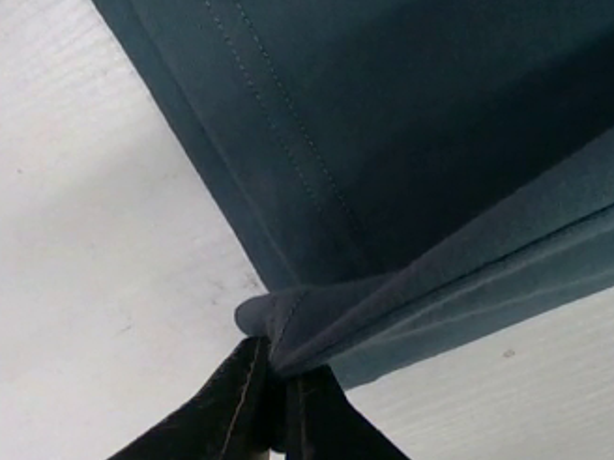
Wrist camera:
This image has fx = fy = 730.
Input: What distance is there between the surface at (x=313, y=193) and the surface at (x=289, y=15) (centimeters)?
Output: 4.5 centimeters
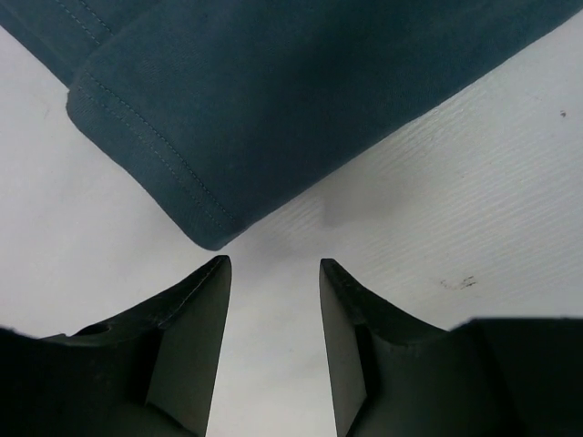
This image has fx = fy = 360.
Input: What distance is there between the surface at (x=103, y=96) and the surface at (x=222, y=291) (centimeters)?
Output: 8.3 centimeters
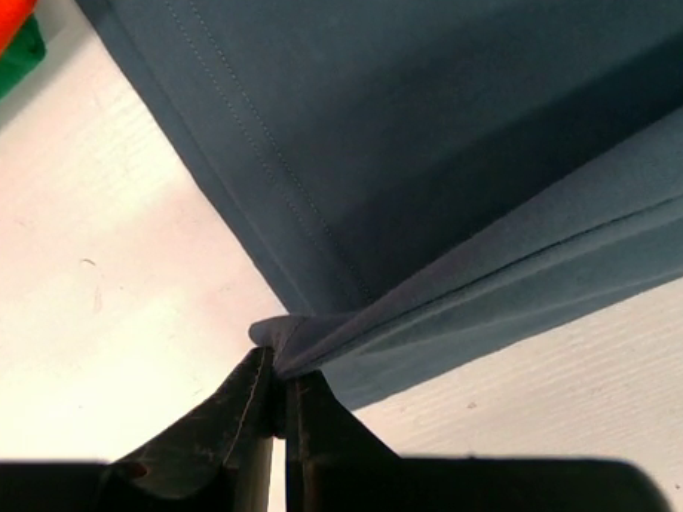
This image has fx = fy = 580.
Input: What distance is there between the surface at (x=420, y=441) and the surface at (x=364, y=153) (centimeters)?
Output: 12.5 centimeters
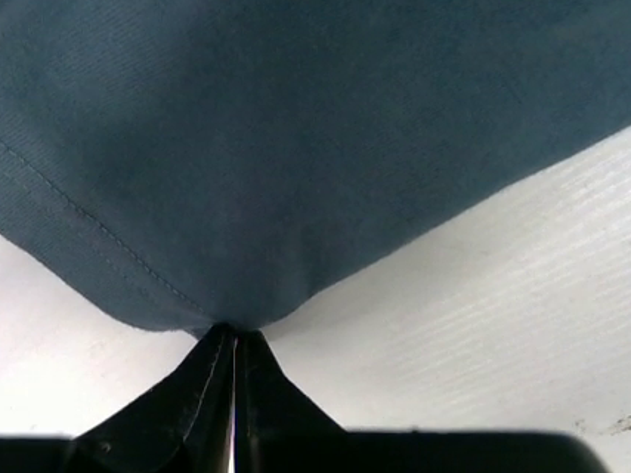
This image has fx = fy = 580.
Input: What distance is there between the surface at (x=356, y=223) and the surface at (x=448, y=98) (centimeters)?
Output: 3.1 centimeters
